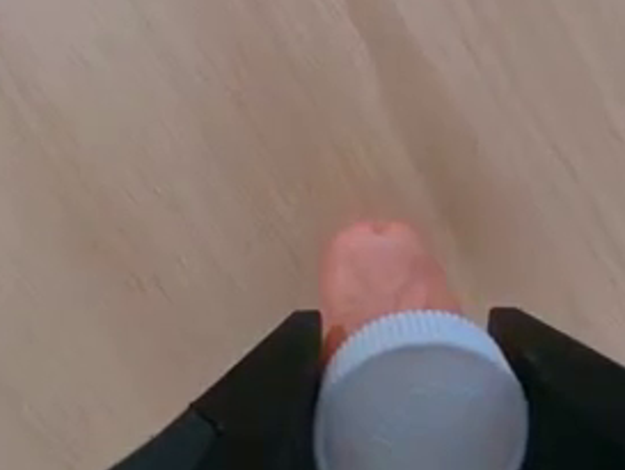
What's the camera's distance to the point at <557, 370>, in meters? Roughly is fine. 0.08 m.
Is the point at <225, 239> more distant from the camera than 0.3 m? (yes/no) No.
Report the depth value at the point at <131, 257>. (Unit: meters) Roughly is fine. 0.15 m.
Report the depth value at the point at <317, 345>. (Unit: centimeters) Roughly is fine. 10 cm.
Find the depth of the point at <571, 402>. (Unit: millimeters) 76 mm.
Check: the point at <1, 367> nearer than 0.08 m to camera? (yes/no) No.
